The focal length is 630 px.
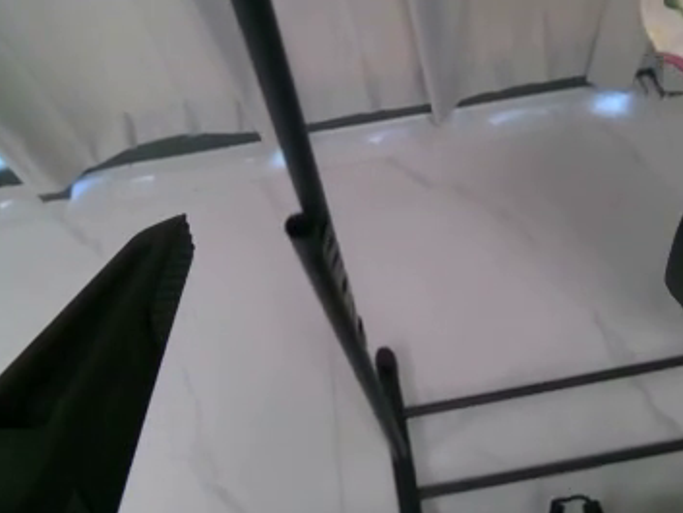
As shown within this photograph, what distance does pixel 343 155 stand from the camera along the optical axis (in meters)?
1.49

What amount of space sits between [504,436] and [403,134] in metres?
0.73

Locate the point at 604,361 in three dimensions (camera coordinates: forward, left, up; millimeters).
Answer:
(1165, -501, -199)

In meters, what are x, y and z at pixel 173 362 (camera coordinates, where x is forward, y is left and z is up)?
(1.298, 0.336, -0.215)

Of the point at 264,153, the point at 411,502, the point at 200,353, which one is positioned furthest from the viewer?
the point at 264,153

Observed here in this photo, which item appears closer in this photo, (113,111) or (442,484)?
(442,484)

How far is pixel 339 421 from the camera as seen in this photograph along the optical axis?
1.19 metres

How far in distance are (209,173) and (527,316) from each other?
80.6 centimetres

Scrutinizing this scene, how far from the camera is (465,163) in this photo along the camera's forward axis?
143.1 cm

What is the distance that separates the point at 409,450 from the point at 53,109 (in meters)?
1.06

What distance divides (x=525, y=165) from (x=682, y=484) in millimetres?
720

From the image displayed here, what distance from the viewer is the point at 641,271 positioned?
1241 mm

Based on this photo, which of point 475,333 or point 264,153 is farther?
point 264,153

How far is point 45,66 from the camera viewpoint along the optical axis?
1.34 m

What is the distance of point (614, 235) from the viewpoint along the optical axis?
128.7 centimetres

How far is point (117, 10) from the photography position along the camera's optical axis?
1.25m

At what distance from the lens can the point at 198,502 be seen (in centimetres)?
115.4

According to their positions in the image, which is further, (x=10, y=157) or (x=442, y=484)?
(x=10, y=157)

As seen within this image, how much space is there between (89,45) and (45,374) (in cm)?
131.3

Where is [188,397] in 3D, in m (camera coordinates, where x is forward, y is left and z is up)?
(1.257, 0.295, -0.277)

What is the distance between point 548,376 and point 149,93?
1.05 meters

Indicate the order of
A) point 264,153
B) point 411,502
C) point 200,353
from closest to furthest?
point 411,502 < point 200,353 < point 264,153

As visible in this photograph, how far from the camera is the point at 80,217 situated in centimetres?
151.5
